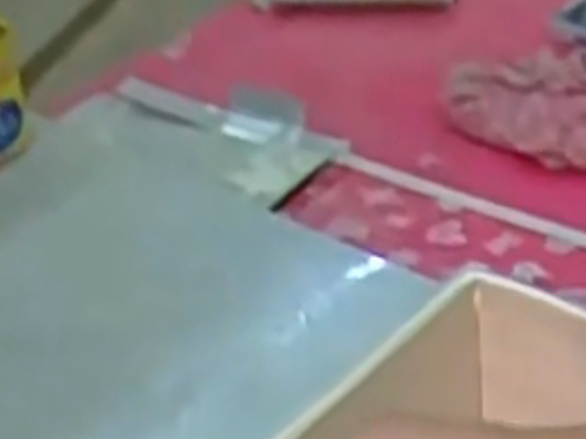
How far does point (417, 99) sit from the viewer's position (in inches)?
29.63

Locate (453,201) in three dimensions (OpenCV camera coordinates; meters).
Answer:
(0.084, -0.010, 0.681)

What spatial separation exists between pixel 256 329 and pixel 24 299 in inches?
4.29

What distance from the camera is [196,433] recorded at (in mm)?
507

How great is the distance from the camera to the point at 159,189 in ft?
2.267

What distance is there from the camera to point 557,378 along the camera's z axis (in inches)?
16.97

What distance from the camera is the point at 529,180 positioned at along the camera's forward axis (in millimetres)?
680

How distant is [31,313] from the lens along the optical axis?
1.920 ft

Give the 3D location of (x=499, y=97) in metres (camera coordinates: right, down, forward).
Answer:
(0.117, -0.070, 0.736)

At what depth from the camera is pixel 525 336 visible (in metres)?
0.436

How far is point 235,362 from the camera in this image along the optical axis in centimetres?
53.9

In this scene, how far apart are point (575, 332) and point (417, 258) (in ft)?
0.734

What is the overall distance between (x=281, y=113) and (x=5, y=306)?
0.231 metres

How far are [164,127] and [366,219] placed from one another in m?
0.149

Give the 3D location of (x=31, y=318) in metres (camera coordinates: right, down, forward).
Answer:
(-0.111, 0.043, 0.582)

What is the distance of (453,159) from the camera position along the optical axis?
713 mm
